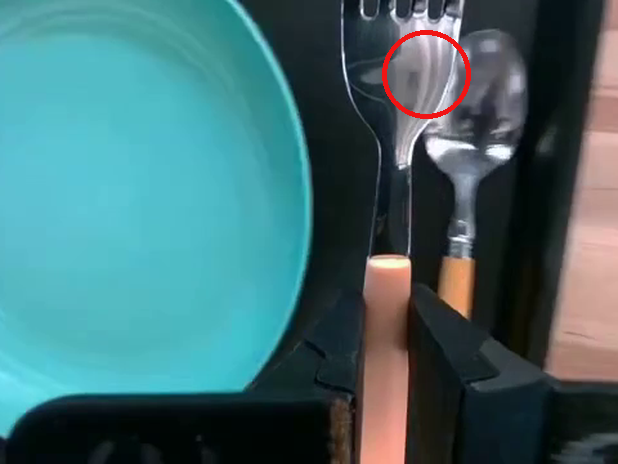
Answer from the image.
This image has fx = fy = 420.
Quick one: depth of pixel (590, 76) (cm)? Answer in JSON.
{"value_cm": 16}
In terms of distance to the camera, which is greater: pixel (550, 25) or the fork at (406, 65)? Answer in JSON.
{"value": "pixel (550, 25)"}
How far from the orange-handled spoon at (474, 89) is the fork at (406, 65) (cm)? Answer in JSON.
{"value_cm": 9}
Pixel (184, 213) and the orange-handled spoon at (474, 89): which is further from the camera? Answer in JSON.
{"value": "pixel (184, 213)"}
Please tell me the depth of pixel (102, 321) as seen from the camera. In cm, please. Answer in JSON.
{"value_cm": 25}
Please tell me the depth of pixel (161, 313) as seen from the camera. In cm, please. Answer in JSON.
{"value_cm": 24}
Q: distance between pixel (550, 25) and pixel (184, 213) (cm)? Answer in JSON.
{"value_cm": 20}
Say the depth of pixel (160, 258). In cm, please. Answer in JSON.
{"value_cm": 24}
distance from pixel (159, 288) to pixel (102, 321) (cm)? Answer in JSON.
{"value_cm": 4}
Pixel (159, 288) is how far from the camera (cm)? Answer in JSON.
{"value_cm": 24}
